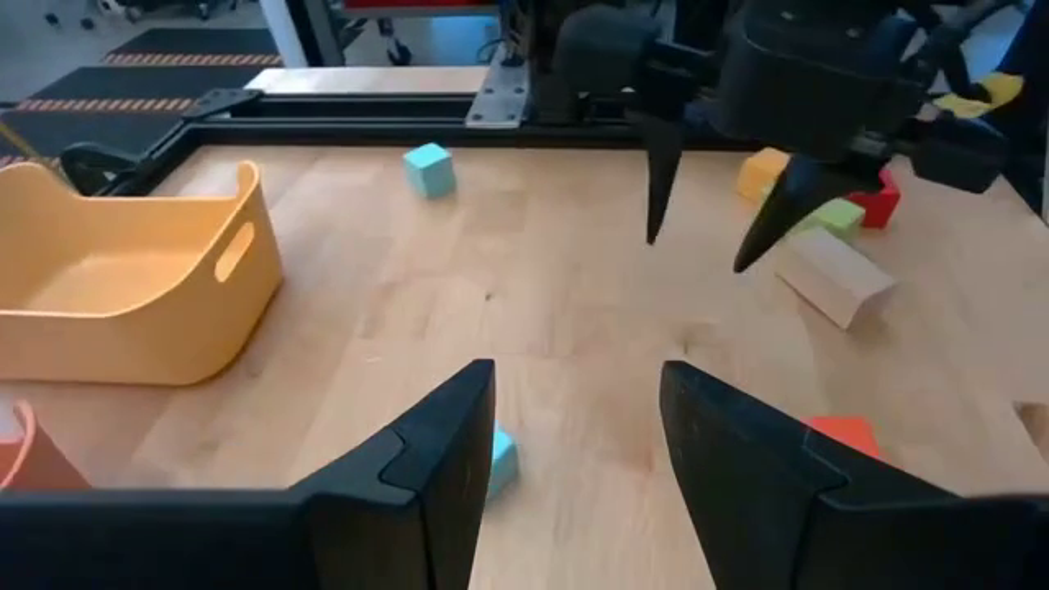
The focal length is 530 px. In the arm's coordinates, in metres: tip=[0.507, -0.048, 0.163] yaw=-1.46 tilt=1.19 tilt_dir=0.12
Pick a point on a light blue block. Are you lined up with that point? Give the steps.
Light blue block: at (508, 459)
Spot straight below the gripper: below the picture
Gap right in the picture ≈ -0.026 m
Gap up in the picture ≈ 0.069 m
Picture right, in the arm's axes = (cos(yaw), sin(yaw)) = (cos(-1.46), sin(-1.46)) = (0.111, -0.994)
Picture up, in the arm's axes = (-sin(yaw), cos(yaw)) = (0.994, 0.111)
Move = gap right × picture right + gap up × picture up = -0.026 × (0.111, -0.994) + 0.069 × (0.994, 0.111) = (0.066, 0.034) m
Goal = tip + move = (0.507, -0.048) + (0.066, 0.034) = (0.573, -0.014) m
Distance to move = √(0.066² + 0.034²) = 0.074 m
Lined up (within 0.02 m)? 0.074 ≥ 0.02, so no
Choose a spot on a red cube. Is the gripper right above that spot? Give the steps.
Red cube: at (882, 210)
Spot straight below the gripper: below the picture
Gap right in the picture ≈ 0.235 m
Gap up in the picture ≈ 0.252 m
Picture right, in the arm's axes = (cos(yaw), sin(yaw)) = (cos(-1.46), sin(-1.46)) = (0.111, -0.994)
Picture up, in the arm's axes = (-sin(yaw), cos(yaw)) = (0.994, 0.111)
Move = gap right × picture right + gap up × picture up = 0.235 × (0.111, -0.994) + 0.252 × (0.994, 0.111) = (0.277, -0.206) m
Goal = tip + move = (0.507, -0.048) + (0.277, -0.206) = (0.784, -0.254) m
Distance to move = √(0.277² + (-0.206)²) = 0.345 m
Lined up (within 0.02 m)? 0.345 ≥ 0.02, so no
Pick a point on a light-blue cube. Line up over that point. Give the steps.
Light-blue cube: at (428, 161)
Spot straight below the gripper: below the picture
Gap right in the picture ≈ -0.096 m
Gap up in the picture ≈ 0.324 m
Picture right, in the arm's axes = (cos(yaw), sin(yaw)) = (cos(-1.46), sin(-1.46)) = (0.111, -0.994)
Picture up, in the arm's axes = (-sin(yaw), cos(yaw)) = (0.994, 0.111)
Move = gap right × picture right + gap up × picture up = -0.096 × (0.111, -0.994) + 0.324 × (0.994, 0.111) = (0.311, 0.131) m
Goal = tip + move = (0.507, -0.048) + (0.311, 0.131) = (0.818, 0.083) m
Distance to move = √(0.311² + 0.131²) = 0.337 m
Already lined up (within 0.02 m)? 0.337 ≥ 0.02, so no
